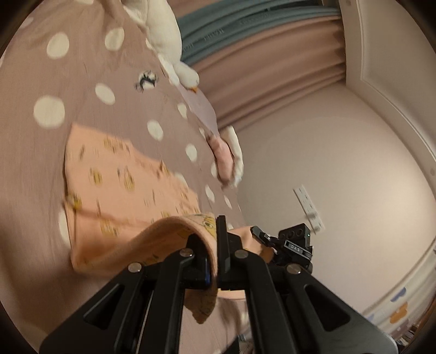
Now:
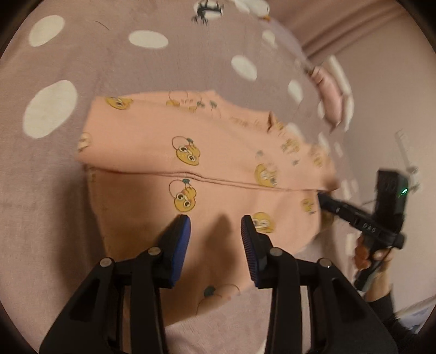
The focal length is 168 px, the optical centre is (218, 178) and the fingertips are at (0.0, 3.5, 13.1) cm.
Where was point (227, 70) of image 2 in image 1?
[142, 130]
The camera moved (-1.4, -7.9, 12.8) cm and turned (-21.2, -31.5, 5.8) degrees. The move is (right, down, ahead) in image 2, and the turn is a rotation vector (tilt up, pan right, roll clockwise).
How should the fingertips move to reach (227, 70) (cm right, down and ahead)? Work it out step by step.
Match in image 1: (142, 130)
Lens distortion: too large to triangulate
Depth ≈ 24.7 cm
Right of the camera ≈ 1.5 cm
Down from the camera ≈ -18.7 cm
Offset = (right, down, depth) - fingertips = (1.5, -18.7, 24.7) - (0.0, 3.5, 13.1) = (1.5, -22.2, 11.6) cm
Between the fingers? no
